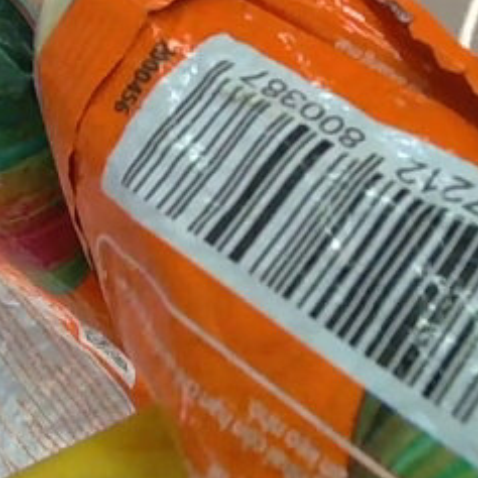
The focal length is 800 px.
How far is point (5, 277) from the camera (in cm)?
10.1
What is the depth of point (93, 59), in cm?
6.7
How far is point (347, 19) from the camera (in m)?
0.071
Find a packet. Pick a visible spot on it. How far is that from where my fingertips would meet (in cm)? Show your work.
Where the fingertips would meet: pixel (239, 442), depth: about 9.3 cm
Packet: pixel (440, 321), depth: about 5.3 cm
Ahead = object depth - fingertip depth = 5.3 - 9.3 = -4.0 cm
Right of the fingertips: about 1.3 cm
Down from the fingertips: about -2.3 cm
Straight-line distance = sqrt(ahead^2 + right^2 + down^2) = sqrt((-4.0)^2 + 1.3^2 + (-2.3)^2) = 4.8 cm
